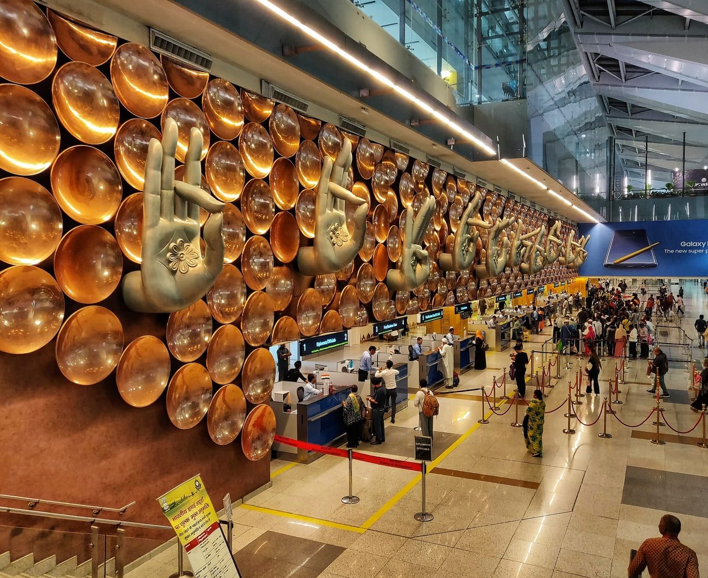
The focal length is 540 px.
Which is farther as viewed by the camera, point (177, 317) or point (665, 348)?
point (665, 348)

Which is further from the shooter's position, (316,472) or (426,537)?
(316,472)

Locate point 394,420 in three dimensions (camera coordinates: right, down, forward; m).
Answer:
(0.87, 2.81, 11.56)

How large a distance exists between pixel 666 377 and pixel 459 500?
473 inches

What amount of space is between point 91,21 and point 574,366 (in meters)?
17.2

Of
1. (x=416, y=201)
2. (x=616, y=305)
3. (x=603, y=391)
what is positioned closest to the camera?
(x=416, y=201)

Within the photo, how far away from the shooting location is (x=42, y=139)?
13.8 ft

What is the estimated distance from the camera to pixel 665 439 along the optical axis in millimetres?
10156

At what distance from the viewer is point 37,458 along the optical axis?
4.36 metres

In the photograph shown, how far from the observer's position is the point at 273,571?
217 inches

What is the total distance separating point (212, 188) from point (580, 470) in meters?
7.00

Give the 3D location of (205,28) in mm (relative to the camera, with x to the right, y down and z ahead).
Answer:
(-1361, -2376, 4926)

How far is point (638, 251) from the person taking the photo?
978 inches

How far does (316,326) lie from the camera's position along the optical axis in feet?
24.4

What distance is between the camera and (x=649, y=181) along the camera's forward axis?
53344mm

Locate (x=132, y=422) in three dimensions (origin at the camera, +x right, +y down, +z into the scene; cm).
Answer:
(-214, 128, 519)

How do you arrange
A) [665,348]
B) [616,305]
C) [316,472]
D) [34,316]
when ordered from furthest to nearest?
[616,305] > [665,348] > [316,472] > [34,316]

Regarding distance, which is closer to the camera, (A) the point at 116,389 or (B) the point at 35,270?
(B) the point at 35,270

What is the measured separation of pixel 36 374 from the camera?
4.28 m

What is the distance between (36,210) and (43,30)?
1.39m

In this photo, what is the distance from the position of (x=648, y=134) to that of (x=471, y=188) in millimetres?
37191

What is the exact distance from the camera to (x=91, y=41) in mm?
4586

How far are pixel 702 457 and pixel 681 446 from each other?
0.63m
